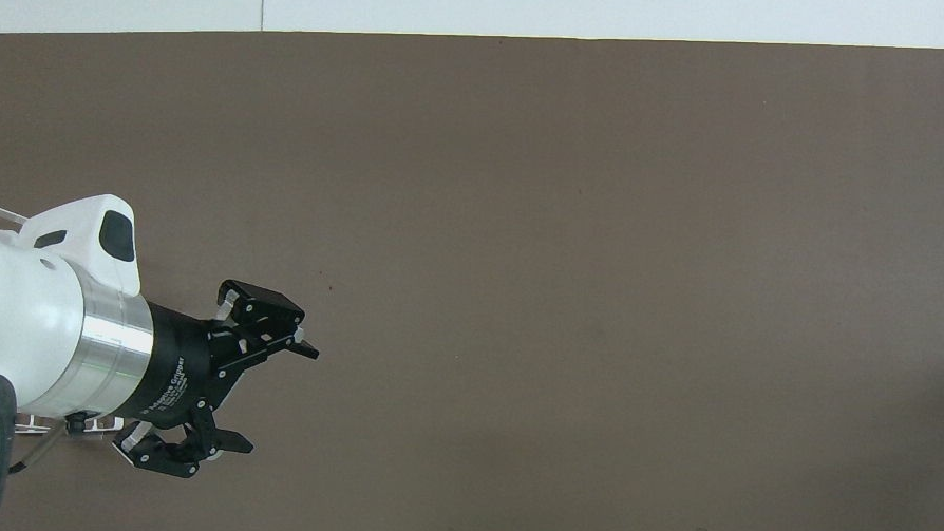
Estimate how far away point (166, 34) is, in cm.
88.8
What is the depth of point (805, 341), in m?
0.855
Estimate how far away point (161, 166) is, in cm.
87.5
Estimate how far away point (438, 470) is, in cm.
84.0
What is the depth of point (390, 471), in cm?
84.1
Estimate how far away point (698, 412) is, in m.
0.849
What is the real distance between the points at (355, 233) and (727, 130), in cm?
47.0
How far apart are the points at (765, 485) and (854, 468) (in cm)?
10.7
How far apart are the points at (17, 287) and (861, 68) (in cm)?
88.8
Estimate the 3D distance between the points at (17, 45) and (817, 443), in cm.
109.0
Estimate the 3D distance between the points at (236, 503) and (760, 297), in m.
0.660
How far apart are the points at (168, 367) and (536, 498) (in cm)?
48.0
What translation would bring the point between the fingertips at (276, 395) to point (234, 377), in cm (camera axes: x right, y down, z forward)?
0.3, -1.5, -7.9
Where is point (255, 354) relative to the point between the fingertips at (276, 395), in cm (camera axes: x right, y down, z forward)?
1.5, -3.2, -7.3
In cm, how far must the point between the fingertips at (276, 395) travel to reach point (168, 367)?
15.5
